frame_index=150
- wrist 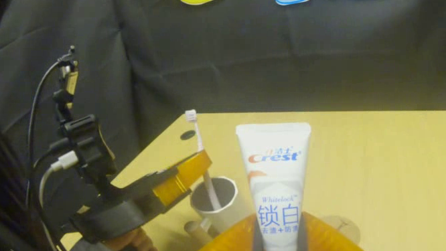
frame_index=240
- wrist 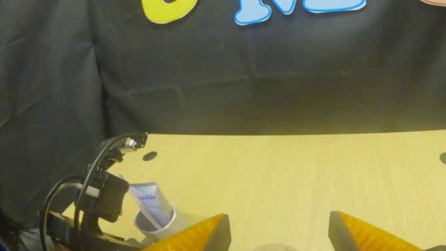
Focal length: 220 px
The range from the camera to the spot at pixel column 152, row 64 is 80.3 cm.
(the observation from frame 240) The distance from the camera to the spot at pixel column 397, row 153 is 41.4 cm.
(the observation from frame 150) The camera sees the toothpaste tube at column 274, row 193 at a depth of 11.1 cm.
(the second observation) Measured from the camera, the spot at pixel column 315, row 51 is 51.1 cm away.
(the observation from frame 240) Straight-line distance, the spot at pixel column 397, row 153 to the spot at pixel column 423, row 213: 22.2 cm.
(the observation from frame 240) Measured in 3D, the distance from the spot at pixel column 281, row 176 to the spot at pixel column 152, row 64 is 67.1 cm.
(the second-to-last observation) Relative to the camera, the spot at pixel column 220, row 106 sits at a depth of 74.4 cm.
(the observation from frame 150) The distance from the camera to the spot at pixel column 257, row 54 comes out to 56.3 cm.
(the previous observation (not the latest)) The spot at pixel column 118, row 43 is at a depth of 83.6 cm.
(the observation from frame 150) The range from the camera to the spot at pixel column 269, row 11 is 47.4 cm.
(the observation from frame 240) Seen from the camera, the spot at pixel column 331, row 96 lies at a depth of 55.6 cm.
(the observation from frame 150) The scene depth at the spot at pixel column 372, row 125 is 43.7 cm.
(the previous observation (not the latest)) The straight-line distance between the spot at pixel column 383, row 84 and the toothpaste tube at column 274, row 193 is 50.8 cm.
